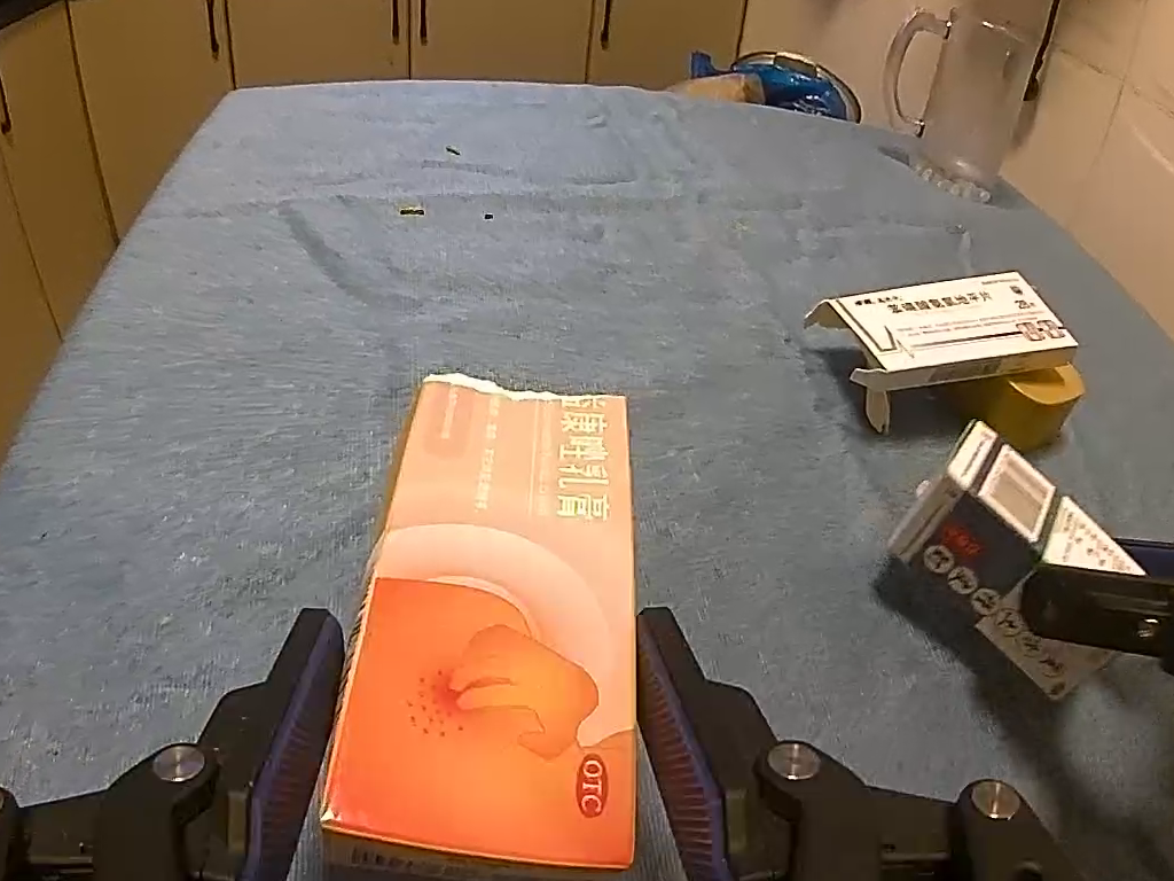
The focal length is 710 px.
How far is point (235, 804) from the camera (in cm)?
7.2
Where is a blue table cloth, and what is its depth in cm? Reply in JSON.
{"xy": [189, 483], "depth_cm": 20.5}
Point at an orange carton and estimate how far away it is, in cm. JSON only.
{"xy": [482, 742], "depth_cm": 9.9}
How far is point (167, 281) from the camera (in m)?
0.284
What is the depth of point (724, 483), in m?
0.219
